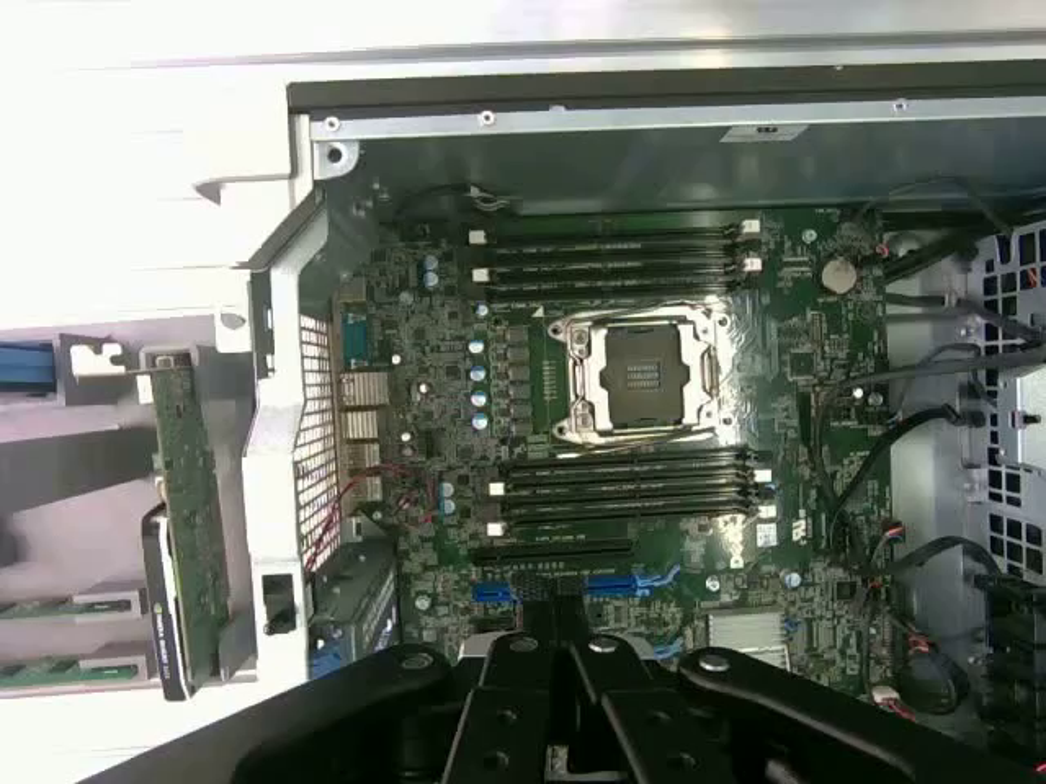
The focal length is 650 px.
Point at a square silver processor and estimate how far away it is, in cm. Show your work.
Pixel: (644, 371)
Edge pixels: (569, 378), (725, 368)
Span in pixels = sqrt((725 - 569)**2 + (378 - 368)**2) = 156 px
True span ~ 8.9 cm
Depth = focal length * true span / span in pixels = 650 * 8.9 / 156 = 37.1 cm
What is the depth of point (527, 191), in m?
0.31
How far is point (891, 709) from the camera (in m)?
0.37
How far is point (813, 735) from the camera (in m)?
0.08
